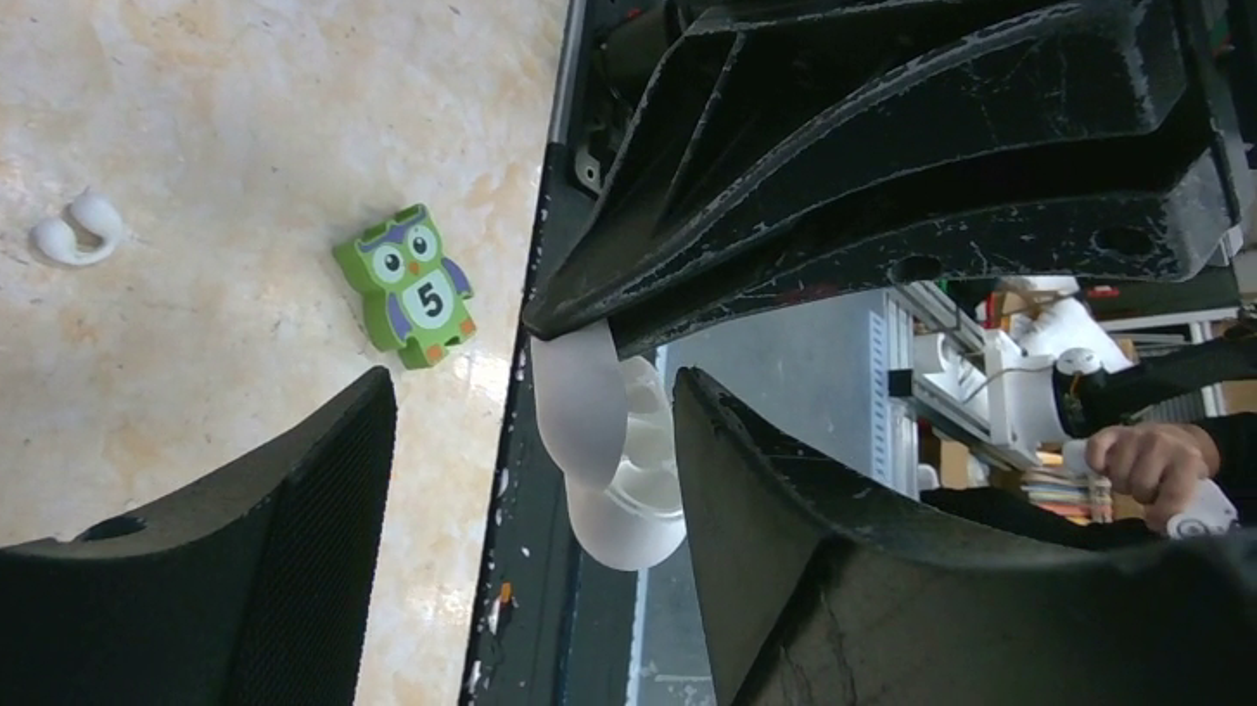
In reality, the green owl block is 2.1 inches wide.
The green owl block lies at roughly 13.8 inches from the camera.
